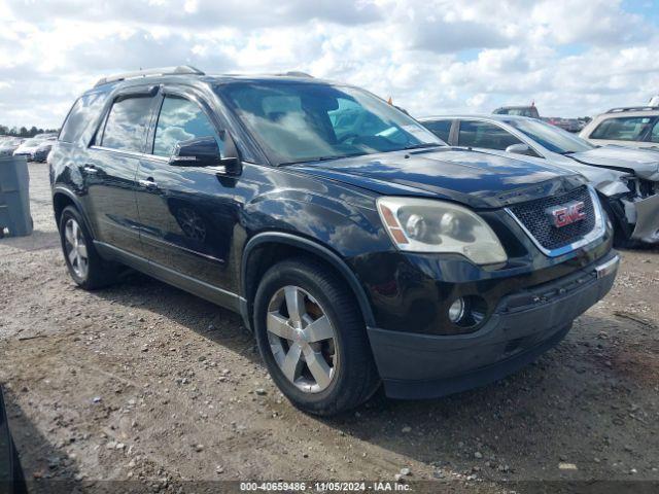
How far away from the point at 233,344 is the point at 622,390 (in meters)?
2.63

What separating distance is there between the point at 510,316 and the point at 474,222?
0.47 meters

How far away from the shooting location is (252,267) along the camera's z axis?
336 centimetres

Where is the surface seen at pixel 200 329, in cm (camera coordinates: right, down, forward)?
(-104, 67, 454)

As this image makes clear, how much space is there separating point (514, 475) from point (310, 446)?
1016 mm

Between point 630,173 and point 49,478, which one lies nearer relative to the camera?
point 49,478

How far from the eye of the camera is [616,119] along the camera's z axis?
9.36 meters

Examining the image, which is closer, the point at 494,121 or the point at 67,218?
the point at 67,218

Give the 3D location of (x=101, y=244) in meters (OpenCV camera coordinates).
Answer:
(-2.05, -0.02, 5.09)

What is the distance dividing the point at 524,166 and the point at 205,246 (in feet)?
6.76

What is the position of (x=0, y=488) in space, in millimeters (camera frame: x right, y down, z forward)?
(-1077, 790, 1851)

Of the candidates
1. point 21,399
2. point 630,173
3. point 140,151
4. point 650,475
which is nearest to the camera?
point 650,475

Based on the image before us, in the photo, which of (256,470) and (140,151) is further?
(140,151)

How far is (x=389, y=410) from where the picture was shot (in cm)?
328

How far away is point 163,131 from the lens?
421 cm

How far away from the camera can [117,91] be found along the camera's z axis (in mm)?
4977

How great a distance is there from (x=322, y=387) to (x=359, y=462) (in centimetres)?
45

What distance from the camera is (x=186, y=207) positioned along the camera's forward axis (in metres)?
3.78

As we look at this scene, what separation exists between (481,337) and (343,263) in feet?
2.40

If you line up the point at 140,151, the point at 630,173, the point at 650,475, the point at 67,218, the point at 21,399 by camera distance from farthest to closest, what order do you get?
the point at 630,173
the point at 67,218
the point at 140,151
the point at 21,399
the point at 650,475

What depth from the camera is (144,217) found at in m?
4.29

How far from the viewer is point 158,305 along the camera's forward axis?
5176 mm

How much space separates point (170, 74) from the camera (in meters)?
4.45
